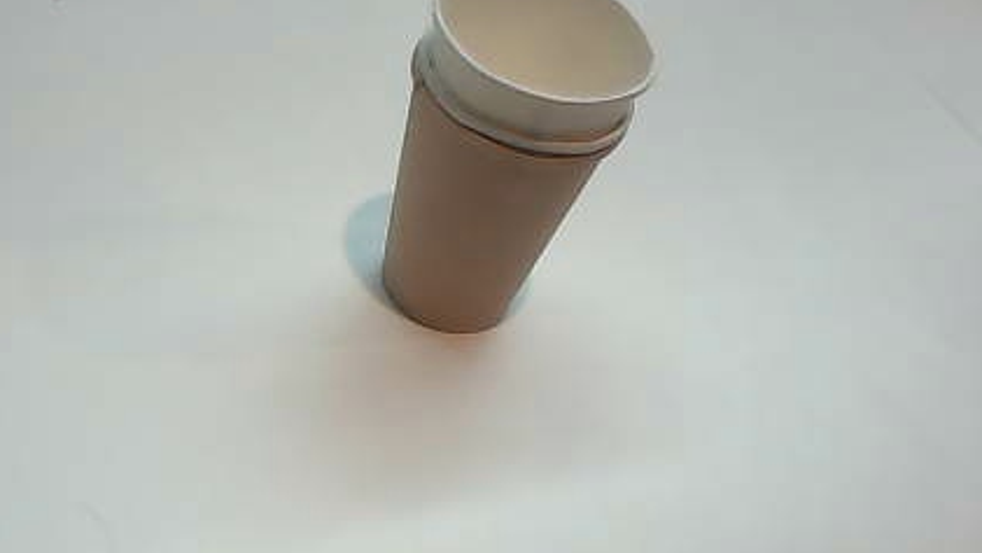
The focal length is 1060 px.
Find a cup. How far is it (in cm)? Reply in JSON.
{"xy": [474, 159], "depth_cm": 33.4}
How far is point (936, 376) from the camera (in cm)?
44.8
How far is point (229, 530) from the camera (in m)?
0.332
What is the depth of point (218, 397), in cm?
36.3
